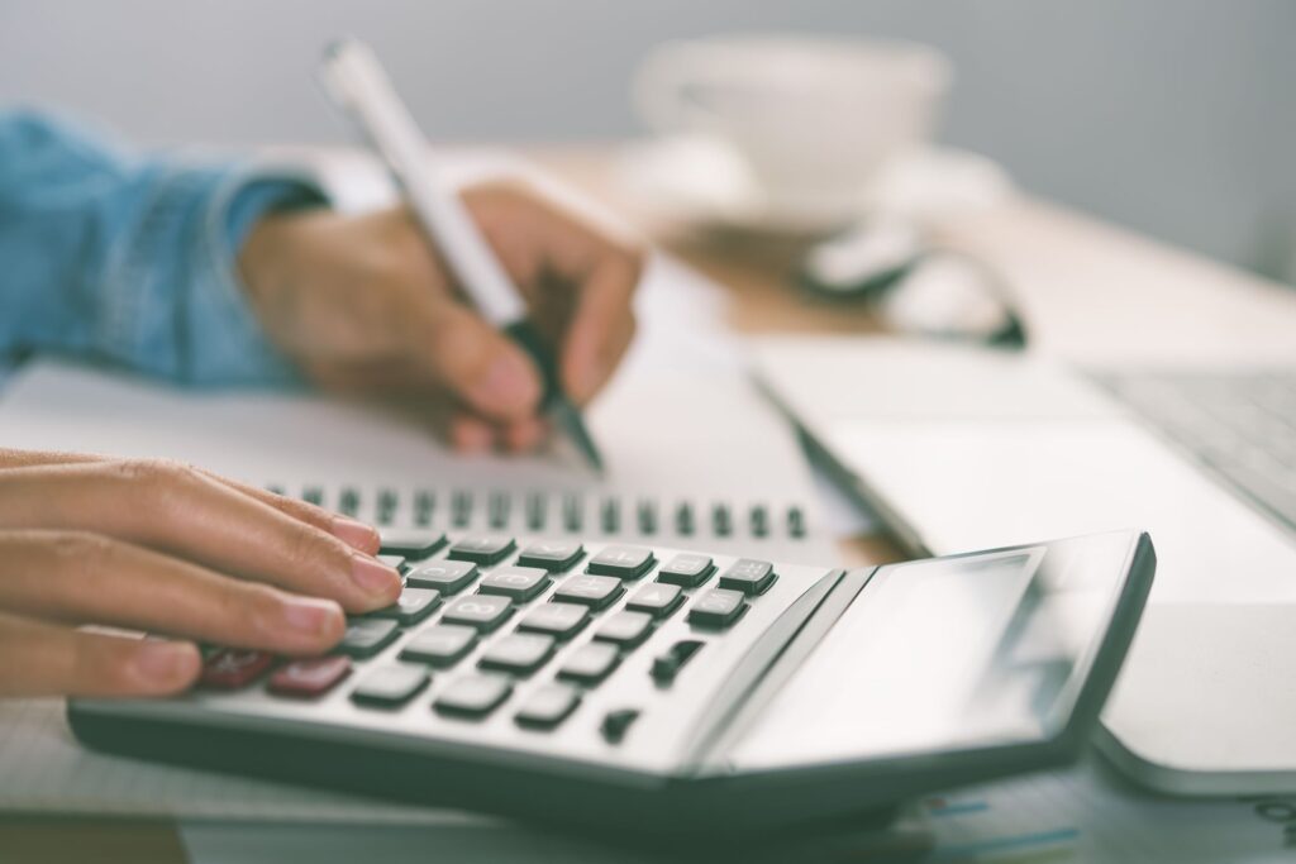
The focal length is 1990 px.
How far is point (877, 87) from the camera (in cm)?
68.3
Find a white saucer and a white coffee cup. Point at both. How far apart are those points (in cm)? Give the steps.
White saucer: pixel (748, 209), depth ≈ 70.9 cm
White coffee cup: pixel (799, 108), depth ≈ 68.1 cm
Difference across the image ≈ 3.5 cm
Depth difference = 70.9 - 68.1 = 2.8 cm
Total distance = √(difference across the image² + depth difference²) = √(3.5² + 2.8²) = 4.5 cm
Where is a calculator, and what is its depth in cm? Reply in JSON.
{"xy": [667, 687], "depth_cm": 34.7}
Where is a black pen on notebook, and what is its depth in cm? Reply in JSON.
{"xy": [444, 218], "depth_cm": 52.2}
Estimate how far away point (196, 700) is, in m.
0.35
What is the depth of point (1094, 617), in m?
0.35
